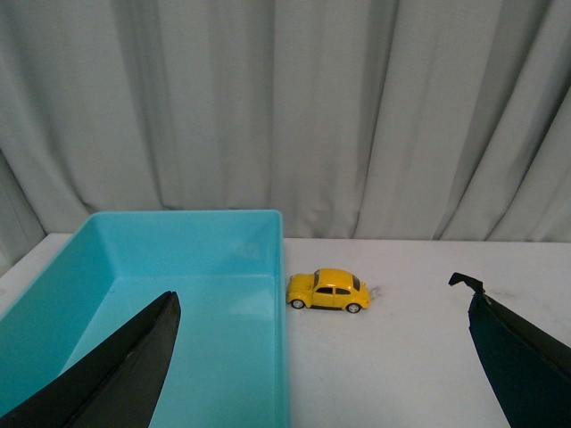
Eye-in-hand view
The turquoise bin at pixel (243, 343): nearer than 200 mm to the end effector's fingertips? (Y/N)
N.
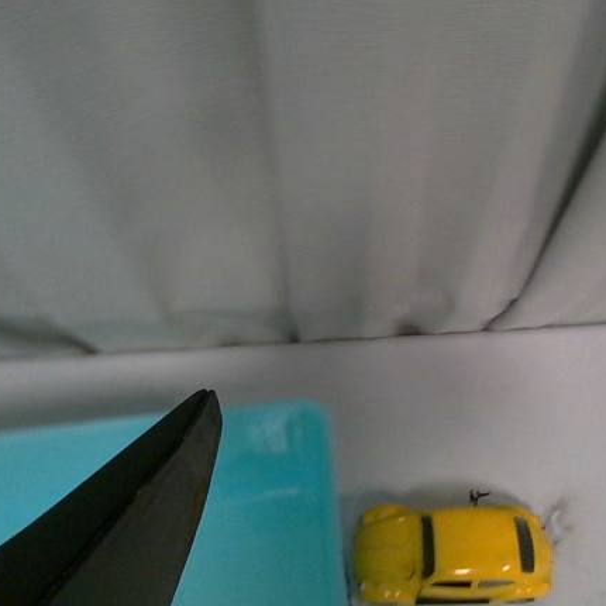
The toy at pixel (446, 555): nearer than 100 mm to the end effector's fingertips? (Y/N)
N.
